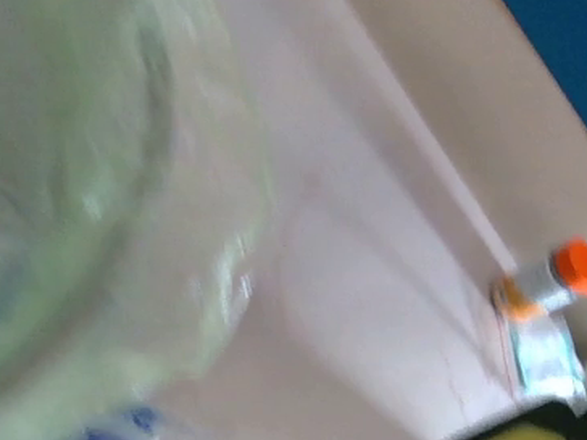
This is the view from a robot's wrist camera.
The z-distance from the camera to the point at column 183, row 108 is 0.202 metres.
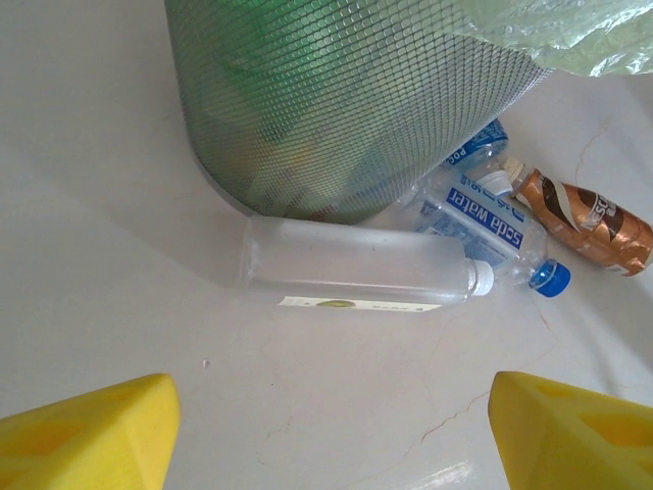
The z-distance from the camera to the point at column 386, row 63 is 0.156 metres.
